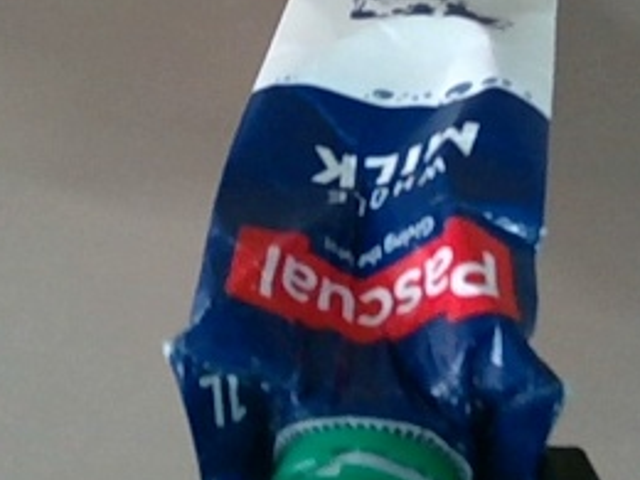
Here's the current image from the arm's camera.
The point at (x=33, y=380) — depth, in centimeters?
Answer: 43.2 cm
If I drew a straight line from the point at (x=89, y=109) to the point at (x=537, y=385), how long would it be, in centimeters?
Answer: 23.9 cm
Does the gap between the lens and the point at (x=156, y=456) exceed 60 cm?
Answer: no
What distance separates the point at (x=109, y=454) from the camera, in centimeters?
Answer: 45.3 cm
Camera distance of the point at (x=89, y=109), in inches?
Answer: 13.4 in
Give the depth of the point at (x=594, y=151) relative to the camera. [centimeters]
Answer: 31.7 cm
